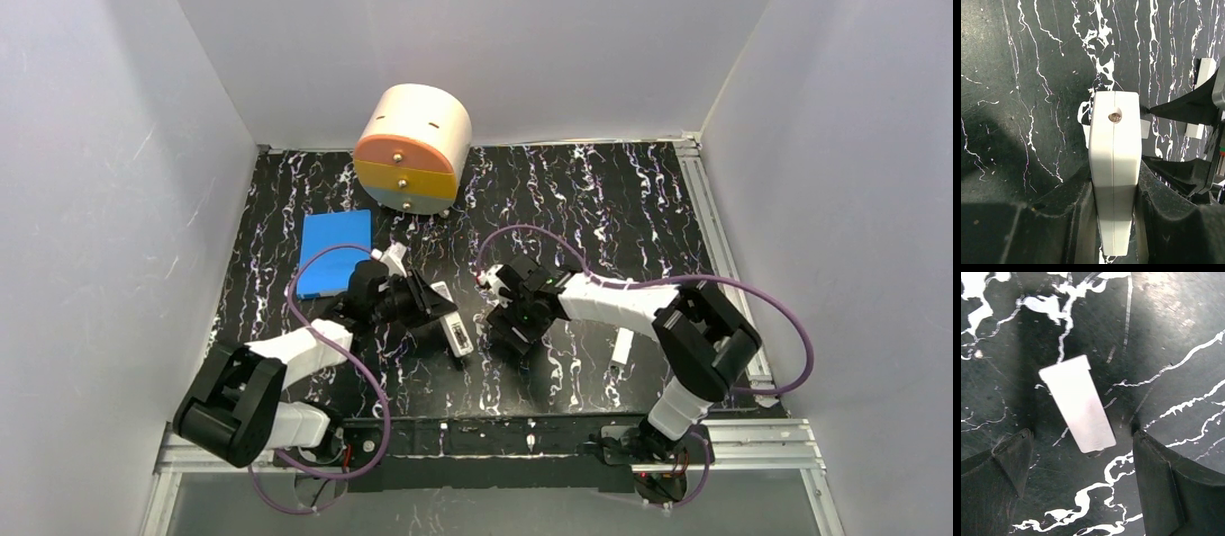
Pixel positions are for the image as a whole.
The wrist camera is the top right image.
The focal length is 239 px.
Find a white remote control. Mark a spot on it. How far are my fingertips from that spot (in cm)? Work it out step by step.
Where the fingertips would meet: at (1115, 162), depth: about 14.9 cm
White remote control: at (1113, 159), depth: about 9.4 cm
Ahead = object depth - fingertip depth = 9.4 - 14.9 = -5.5 cm
Right of the fingertips: about 0.0 cm
Down from the fingertips: about -0.8 cm
Distance = sqrt(ahead^2 + right^2 + down^2) = sqrt((-5.5)^2 + 0.0^2 + (-0.8)^2) = 5.6 cm
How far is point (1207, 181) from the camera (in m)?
0.20
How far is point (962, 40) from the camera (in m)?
0.13
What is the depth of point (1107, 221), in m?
0.13
